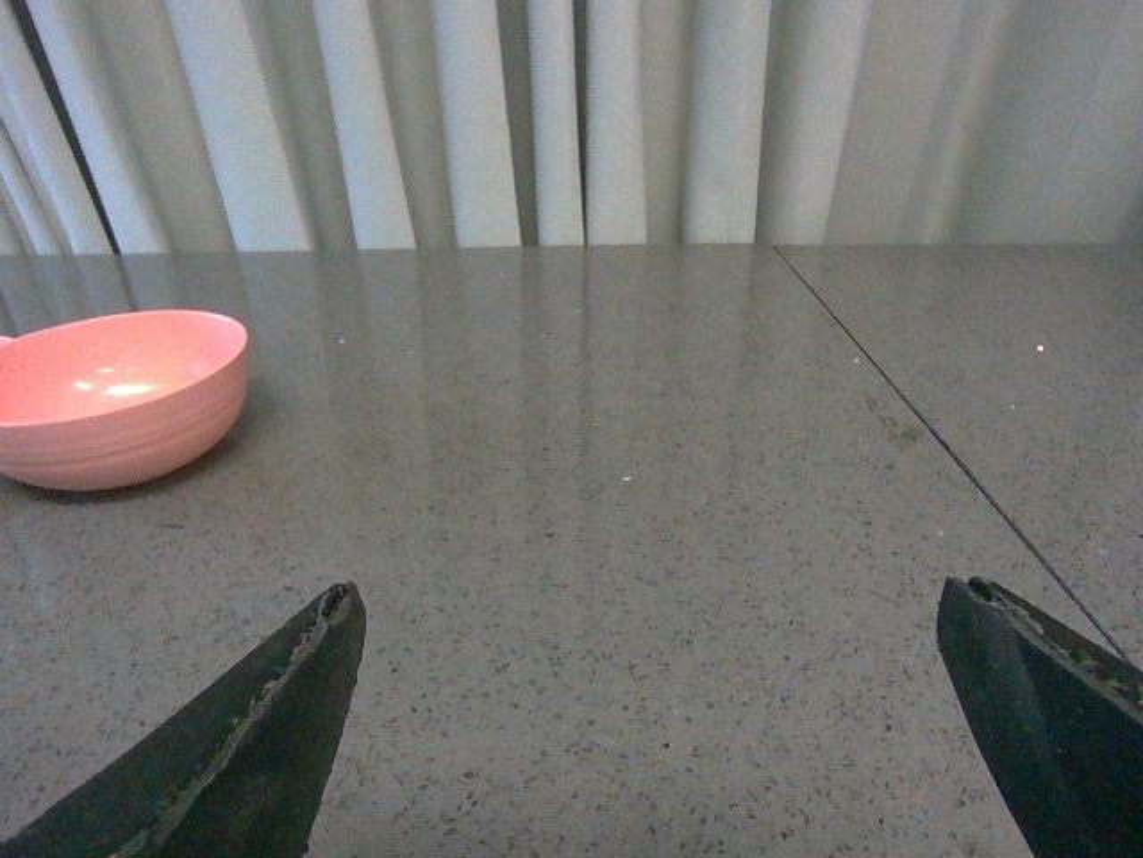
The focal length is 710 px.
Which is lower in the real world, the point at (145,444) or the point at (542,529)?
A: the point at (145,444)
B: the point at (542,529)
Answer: B
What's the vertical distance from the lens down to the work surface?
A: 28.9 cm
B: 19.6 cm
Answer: B
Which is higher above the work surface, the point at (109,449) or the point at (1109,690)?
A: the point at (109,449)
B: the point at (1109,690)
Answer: B
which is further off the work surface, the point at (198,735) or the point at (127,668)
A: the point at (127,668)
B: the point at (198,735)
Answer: B
